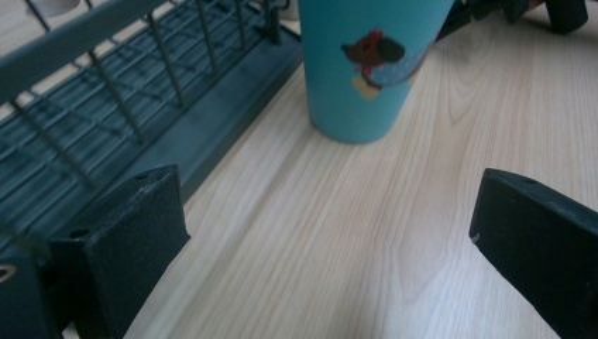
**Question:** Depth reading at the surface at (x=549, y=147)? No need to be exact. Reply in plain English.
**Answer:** It's 8 inches away.

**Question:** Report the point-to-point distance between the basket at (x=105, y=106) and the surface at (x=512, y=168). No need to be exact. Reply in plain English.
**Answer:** It's about 10 inches.

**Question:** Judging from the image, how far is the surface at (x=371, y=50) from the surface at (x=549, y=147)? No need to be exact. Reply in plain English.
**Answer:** I'd say 6 inches.

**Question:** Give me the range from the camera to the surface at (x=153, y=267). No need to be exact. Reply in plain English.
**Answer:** Roughly 3 inches from the viewpoint.

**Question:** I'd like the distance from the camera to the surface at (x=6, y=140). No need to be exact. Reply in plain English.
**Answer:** About 6 inches from the camera.

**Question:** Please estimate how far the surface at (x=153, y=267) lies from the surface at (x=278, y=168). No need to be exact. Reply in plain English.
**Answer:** 5 inches or so.

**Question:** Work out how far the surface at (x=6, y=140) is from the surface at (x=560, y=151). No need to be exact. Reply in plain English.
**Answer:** My estimate is 13 inches.

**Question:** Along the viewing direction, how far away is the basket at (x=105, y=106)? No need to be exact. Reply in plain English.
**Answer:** Approximately 7 inches.

